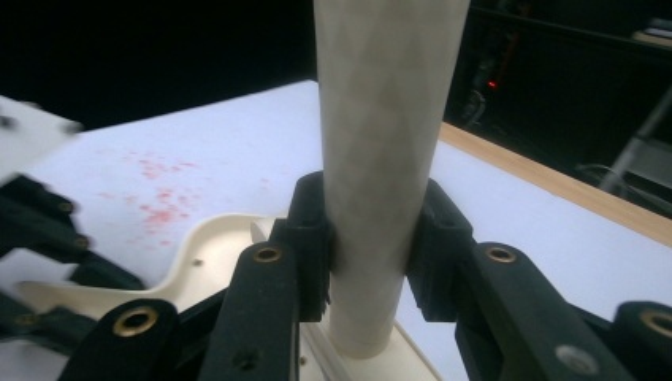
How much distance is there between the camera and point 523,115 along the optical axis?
1.72 m

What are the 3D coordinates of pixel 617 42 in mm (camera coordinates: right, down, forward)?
(676, -355, 820)

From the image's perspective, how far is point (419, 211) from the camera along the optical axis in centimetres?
8.2

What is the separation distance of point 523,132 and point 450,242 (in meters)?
1.93

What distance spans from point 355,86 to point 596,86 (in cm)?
174.9

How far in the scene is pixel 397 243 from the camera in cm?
8.3

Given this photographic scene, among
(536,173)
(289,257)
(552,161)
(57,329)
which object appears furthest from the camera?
(552,161)

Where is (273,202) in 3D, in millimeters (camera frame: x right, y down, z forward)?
(-56, 11, 312)

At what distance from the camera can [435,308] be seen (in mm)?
81

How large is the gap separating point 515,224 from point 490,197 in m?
0.04

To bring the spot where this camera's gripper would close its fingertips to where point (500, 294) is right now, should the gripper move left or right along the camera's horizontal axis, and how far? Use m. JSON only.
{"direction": "right", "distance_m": 0.020}

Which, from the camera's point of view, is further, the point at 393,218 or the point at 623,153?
the point at 623,153

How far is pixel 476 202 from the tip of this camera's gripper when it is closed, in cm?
26.4

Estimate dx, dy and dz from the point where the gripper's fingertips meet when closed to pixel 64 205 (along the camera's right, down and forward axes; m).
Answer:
(-0.160, 0.002, 0.078)

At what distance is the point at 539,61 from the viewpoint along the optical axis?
1593mm

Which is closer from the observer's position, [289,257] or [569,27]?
[289,257]

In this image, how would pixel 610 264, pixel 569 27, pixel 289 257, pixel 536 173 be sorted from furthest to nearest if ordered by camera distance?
pixel 569 27 → pixel 536 173 → pixel 610 264 → pixel 289 257

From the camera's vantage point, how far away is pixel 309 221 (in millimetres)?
78

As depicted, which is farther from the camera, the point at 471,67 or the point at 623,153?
the point at 471,67

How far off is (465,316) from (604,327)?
0.02m

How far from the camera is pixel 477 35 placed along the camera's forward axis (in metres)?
1.63

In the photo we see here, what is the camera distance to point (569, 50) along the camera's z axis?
1465 millimetres

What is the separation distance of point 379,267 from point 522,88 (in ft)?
6.33

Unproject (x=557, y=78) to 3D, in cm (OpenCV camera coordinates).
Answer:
(99.3, -50.0, 153.2)

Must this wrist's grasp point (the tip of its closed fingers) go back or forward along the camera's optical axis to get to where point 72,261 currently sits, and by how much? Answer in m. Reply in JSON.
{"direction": "forward", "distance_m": 0.078}

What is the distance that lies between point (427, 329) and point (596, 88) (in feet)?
5.32

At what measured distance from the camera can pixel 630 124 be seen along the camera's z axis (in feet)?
4.30
